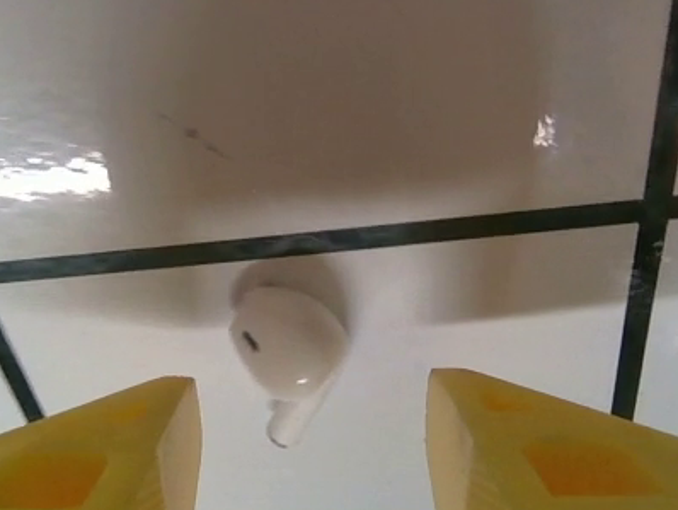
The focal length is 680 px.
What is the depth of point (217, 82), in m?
0.083
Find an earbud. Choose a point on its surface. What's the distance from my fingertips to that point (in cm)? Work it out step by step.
Where the fingertips would meet: at (310, 409), depth ≈ 9.3 cm
Earbud: at (290, 341), depth ≈ 10.1 cm
Forward = object depth - fingertip depth = 10.1 - 9.3 = 0.8 cm
Right of the fingertips ≈ -0.3 cm
Down from the fingertips ≈ -0.7 cm
Straight-line distance = sqrt(forward^2 + right^2 + down^2) = sqrt(0.8^2 + (-0.3)^2 + (-0.7)^2) = 1.1 cm
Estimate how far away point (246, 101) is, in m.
0.084
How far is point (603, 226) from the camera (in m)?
0.093
